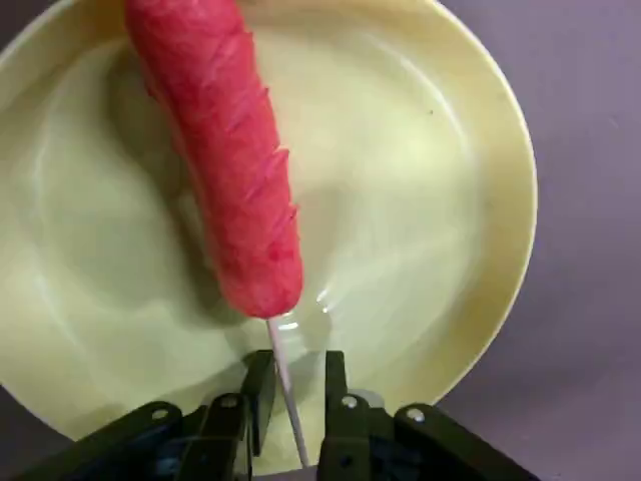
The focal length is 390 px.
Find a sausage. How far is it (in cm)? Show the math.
Location: (221, 150)
Edges: (188, 162), (276, 130)
Apparent size = √((276 - 188)² + (162 - 130)²) = 94 px
Real size ≈ 2.4 cm
Distance from the camera = focal length · real size / apparent size = 390 · 2.4 / 94 = 10.0 cm
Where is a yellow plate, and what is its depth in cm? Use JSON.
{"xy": [420, 181], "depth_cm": 13.6}
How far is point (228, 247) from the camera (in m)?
0.106
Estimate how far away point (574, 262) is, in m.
0.169
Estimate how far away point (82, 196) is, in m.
0.116
